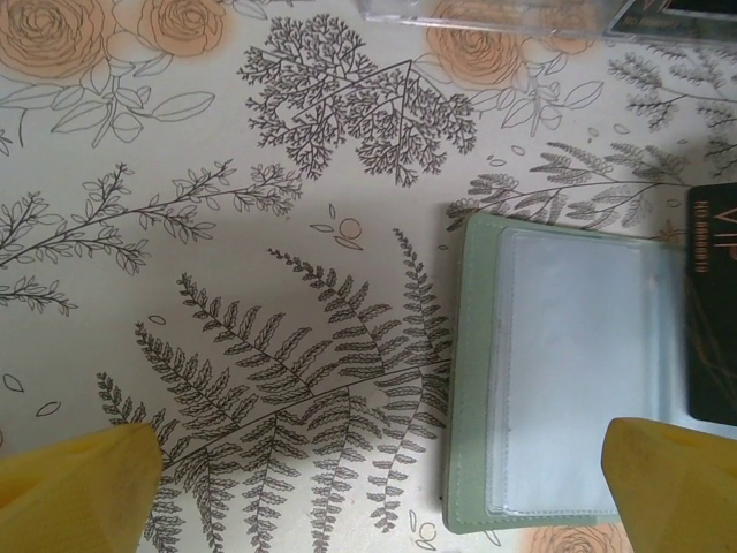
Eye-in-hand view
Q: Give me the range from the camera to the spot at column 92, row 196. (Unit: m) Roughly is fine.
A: 0.14 m.
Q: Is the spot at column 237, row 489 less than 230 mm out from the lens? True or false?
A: True
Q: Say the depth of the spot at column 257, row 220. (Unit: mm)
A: Looks like 148 mm.
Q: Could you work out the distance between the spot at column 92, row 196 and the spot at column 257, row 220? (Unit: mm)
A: Best guess: 51 mm.
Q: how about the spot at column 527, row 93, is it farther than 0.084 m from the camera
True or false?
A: True
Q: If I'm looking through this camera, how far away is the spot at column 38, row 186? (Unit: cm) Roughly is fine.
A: Roughly 14 cm from the viewpoint.
